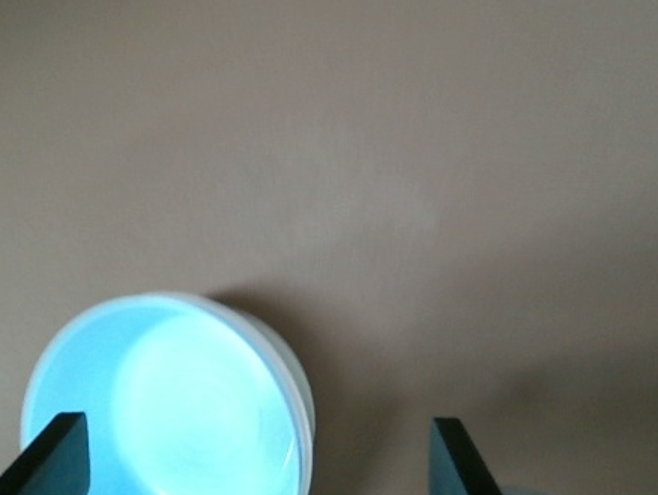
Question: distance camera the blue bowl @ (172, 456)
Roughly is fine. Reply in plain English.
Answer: From the viewpoint of this photo, the blue bowl @ (172, 456) is 28 centimeters away.

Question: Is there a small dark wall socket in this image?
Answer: Nope.

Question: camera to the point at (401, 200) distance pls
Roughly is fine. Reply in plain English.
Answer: The distance between the lens and the point at (401, 200) is 26 centimeters.

